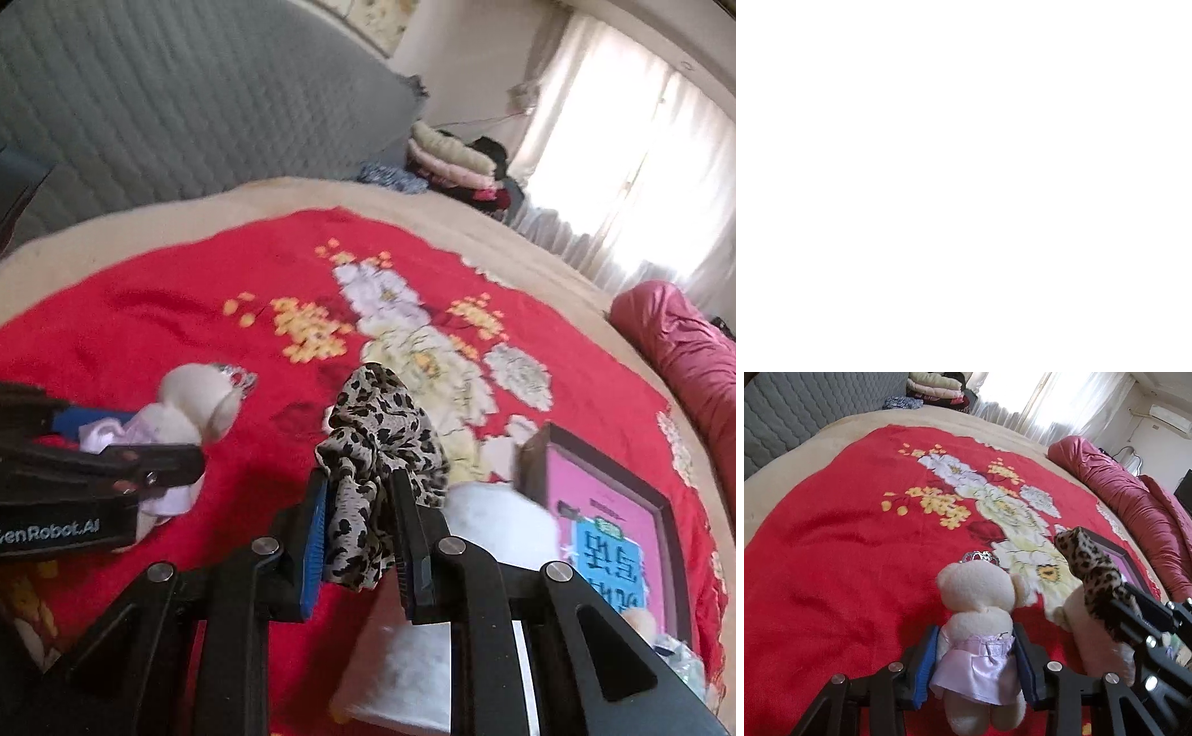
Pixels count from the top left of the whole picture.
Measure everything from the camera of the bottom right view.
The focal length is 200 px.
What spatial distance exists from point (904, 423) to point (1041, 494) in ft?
1.709

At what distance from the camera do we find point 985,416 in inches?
87.39

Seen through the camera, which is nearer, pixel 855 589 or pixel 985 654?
pixel 985 654

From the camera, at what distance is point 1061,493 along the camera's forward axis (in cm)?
54.2

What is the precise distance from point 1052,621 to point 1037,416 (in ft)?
9.569

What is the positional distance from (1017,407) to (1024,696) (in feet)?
9.693

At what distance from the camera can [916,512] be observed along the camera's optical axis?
0.769ft

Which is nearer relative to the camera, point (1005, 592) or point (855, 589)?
point (1005, 592)

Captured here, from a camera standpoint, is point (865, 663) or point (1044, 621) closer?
point (865, 663)

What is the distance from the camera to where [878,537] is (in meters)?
0.190

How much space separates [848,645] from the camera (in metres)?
0.111

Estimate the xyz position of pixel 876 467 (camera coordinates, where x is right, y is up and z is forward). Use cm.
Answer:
(-15.0, 14.6, 28.4)

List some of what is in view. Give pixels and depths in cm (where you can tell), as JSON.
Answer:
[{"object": "fleecy red floral blanket", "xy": [831, 551], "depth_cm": 15.8}, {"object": "small silver tiara", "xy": [978, 557]}, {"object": "rolled maroon quilt", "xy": [1147, 522]}]

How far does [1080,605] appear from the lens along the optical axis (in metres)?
0.184

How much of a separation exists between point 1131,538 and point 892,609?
999 mm

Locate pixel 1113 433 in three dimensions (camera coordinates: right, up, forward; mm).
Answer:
(2338, 2109, 2197)

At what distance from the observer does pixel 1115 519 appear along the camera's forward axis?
0.748 metres

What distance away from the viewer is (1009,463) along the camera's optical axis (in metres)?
0.533
